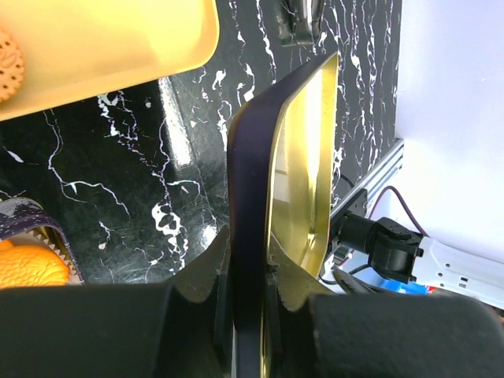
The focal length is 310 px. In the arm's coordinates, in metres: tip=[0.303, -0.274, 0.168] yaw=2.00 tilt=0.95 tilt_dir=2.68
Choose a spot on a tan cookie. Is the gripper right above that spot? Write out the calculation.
Tan cookie: at (16, 62)
Going straight down, the gripper lands at: (109, 172)
Gap right in the image ≈ -0.051 m
Gap up in the image ≈ 0.079 m
Image right, in the arm's axes = (cos(yaw), sin(yaw)) = (cos(2.00), sin(2.00)) = (-0.416, 0.909)
Image up, in the arm's axes = (-sin(yaw), cos(yaw)) = (-0.909, -0.416)
Move = gap right · image right + gap up · image up = -0.051 · (-0.416, 0.909) + 0.079 · (-0.909, -0.416) = (-0.051, -0.079) m
New position = tip + move = (0.303, -0.274) + (-0.051, -0.079) = (0.252, -0.353) m
Distance to move = √((-0.051)² + (-0.079)²) = 0.094 m
Lined up (within 0.02 m)? 0.094 ≥ 0.02, so no
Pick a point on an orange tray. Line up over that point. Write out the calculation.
Orange tray: at (87, 49)
Going straight down, the gripper lands at: (109, 172)
Gap right in the image ≈ -0.007 m
Gap up in the image ≈ 0.091 m
Image right, in the arm's axes = (cos(yaw), sin(yaw)) = (cos(2.00), sin(2.00)) = (-0.416, 0.909)
Image up, in the arm's axes = (-sin(yaw), cos(yaw)) = (-0.909, -0.416)
Move = gap right · image right + gap up · image up = -0.007 · (-0.416, 0.909) + 0.091 · (-0.909, -0.416) = (-0.080, -0.044) m
New position = tip + move = (0.303, -0.274) + (-0.080, -0.044) = (0.223, -0.318) m
Distance to move = √((-0.080)² + (-0.044)²) = 0.091 m
Lined up to begin with (within 0.02 m)? 0.091 ≥ 0.02, so no
